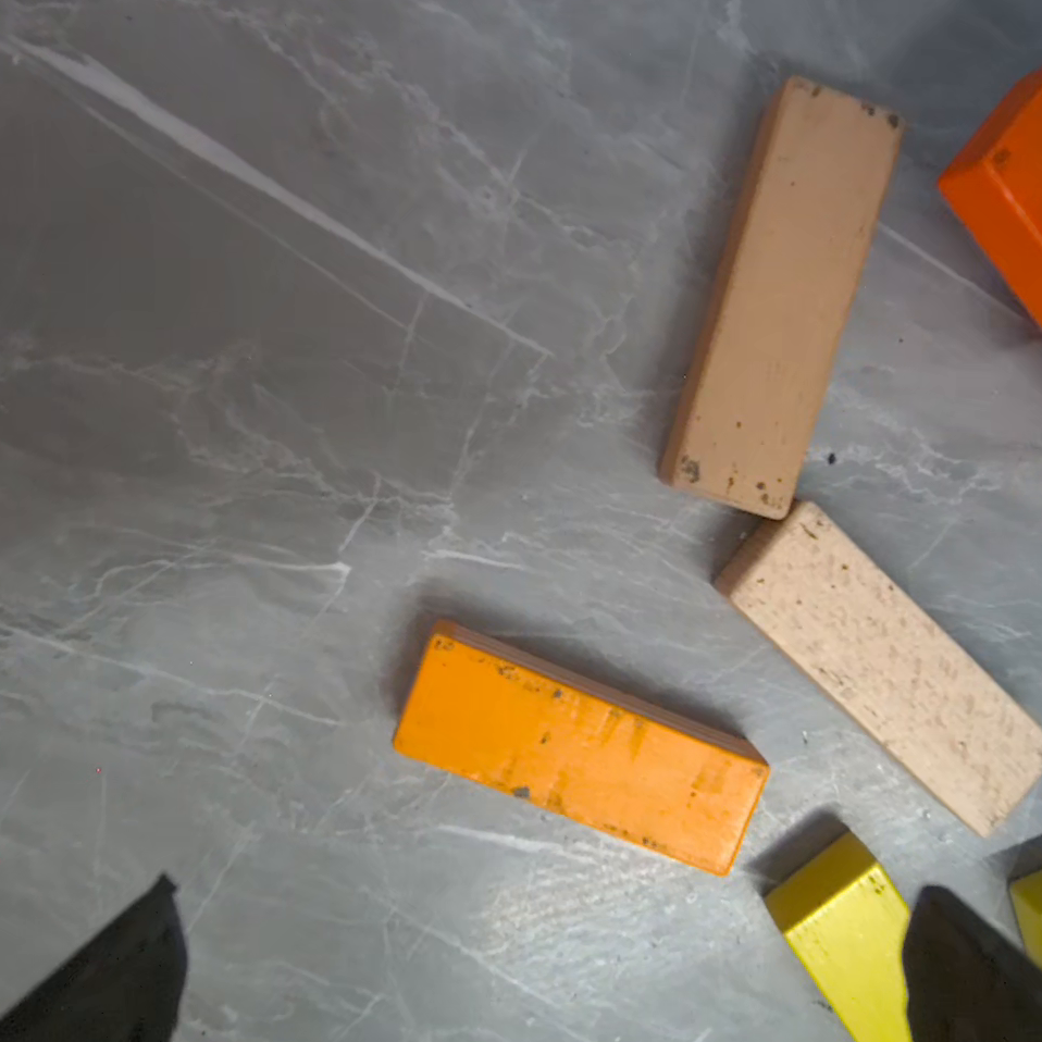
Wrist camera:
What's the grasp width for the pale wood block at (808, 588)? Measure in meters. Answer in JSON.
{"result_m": 0.029}

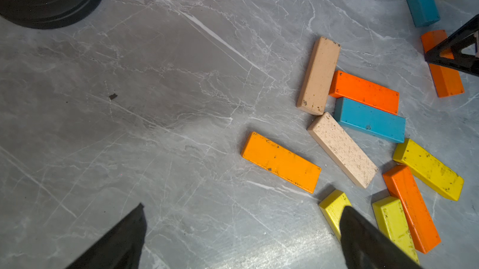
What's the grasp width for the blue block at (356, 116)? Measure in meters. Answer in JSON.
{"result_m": 0.031}

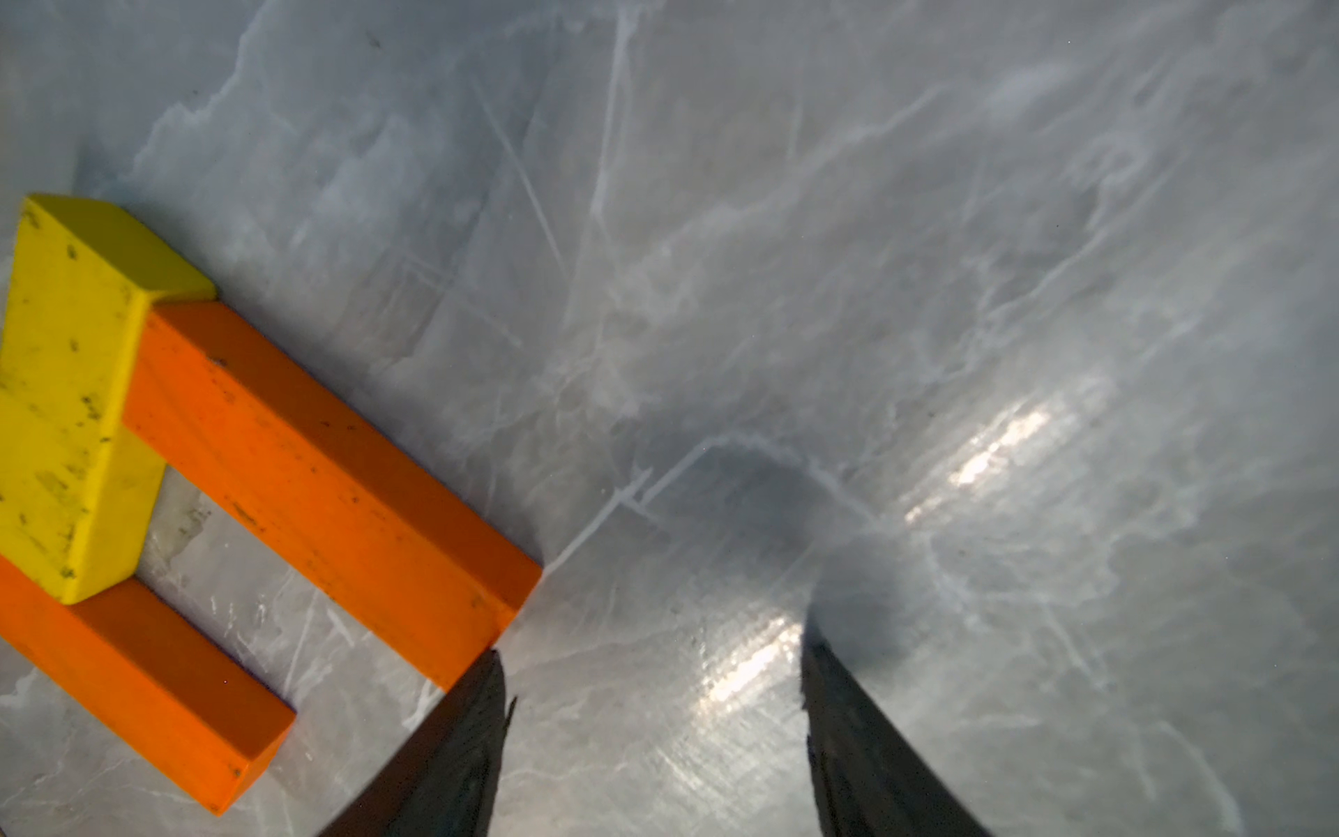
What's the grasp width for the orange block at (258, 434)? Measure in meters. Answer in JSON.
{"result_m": 0.031}

